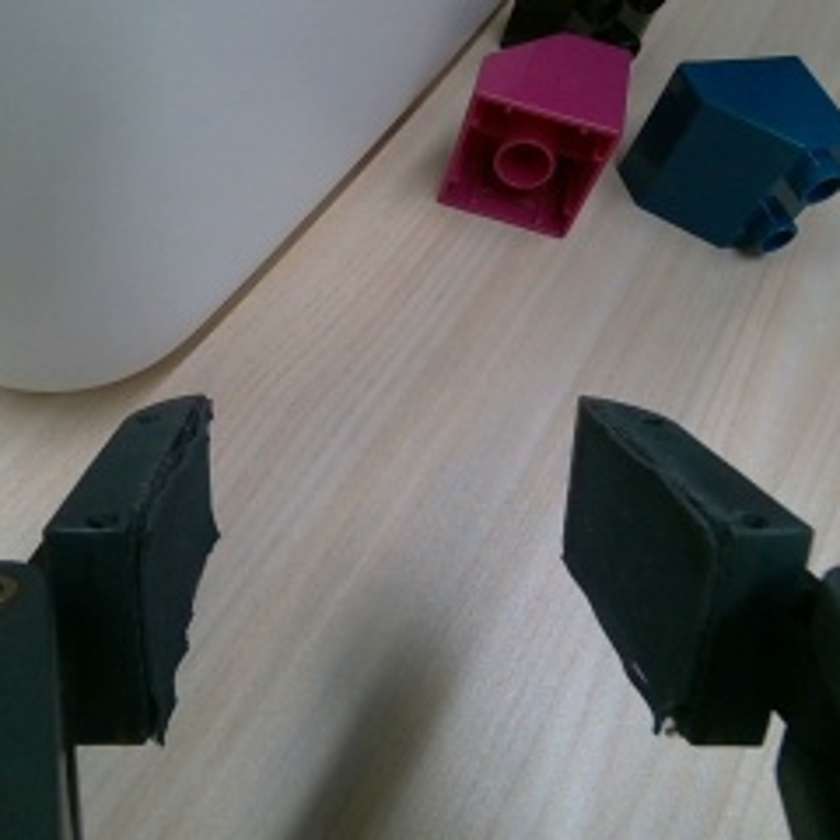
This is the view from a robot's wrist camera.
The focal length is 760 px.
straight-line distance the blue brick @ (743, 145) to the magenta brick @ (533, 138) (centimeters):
4.9
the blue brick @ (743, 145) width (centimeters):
4.3
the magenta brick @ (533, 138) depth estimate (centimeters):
16.0
